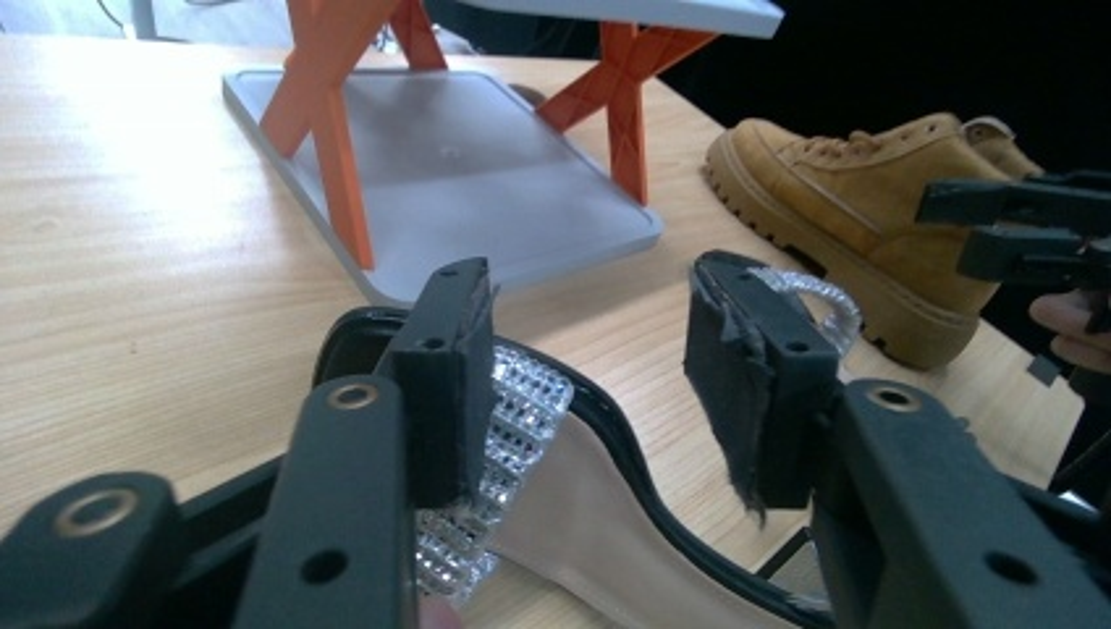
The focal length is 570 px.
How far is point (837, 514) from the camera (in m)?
0.077
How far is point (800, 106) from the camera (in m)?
1.025
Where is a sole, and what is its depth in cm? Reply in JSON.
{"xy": [921, 334], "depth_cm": 41.2}
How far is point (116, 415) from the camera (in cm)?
21.6
